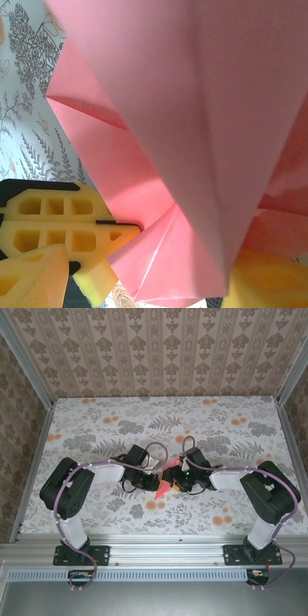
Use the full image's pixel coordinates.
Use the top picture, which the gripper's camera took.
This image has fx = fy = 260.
The range from the camera to point (106, 200) is 11.3 centimeters.
The distance between the lens and point (210, 233) is 7.3 centimeters.
Relative to the camera, point (56, 103) sits at a depth of 9.2 centimeters.
Point (102, 278) sits 11.1 centimeters from the camera.
The z-distance from the camera to point (51, 237) is 11.0 centimeters.
